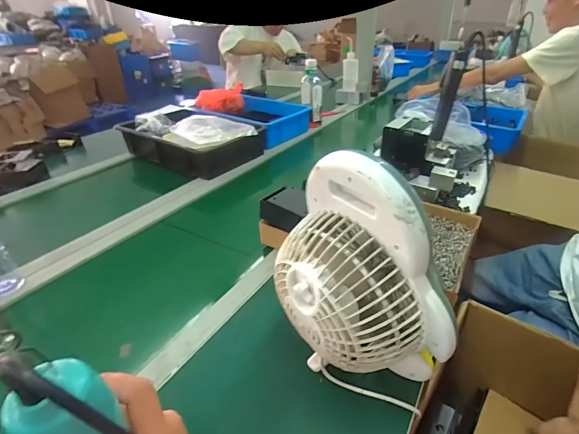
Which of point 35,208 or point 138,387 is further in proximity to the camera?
point 35,208

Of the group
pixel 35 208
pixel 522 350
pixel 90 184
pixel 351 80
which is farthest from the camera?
pixel 351 80

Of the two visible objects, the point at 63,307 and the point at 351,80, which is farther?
the point at 351,80

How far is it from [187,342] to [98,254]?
0.359m

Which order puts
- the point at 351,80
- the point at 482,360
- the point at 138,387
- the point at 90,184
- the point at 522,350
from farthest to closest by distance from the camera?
1. the point at 351,80
2. the point at 90,184
3. the point at 482,360
4. the point at 522,350
5. the point at 138,387

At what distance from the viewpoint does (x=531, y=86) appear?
1.799 meters

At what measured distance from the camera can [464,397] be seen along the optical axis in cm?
72.4

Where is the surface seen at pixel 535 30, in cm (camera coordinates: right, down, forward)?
(130.4, -99.1, 164.9)

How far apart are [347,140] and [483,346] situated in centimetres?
134.1

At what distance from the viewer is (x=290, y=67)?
209.4 centimetres

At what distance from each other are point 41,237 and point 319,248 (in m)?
0.990

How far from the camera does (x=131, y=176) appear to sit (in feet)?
4.072

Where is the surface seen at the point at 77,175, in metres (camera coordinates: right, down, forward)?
(-0.628, -0.127, 1.090)

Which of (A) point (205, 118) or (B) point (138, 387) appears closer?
(B) point (138, 387)

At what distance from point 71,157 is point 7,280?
0.708 metres

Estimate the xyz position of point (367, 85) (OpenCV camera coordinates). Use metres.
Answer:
(0.397, -0.658, 1.644)

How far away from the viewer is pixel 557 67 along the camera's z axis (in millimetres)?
1170

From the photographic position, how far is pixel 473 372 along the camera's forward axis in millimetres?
688

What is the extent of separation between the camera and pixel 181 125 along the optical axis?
1113mm

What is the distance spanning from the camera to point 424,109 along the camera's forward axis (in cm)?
102.6

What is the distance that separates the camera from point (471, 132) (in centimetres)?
88.6

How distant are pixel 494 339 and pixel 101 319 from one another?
818 mm

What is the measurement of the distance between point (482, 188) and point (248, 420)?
79.8 cm
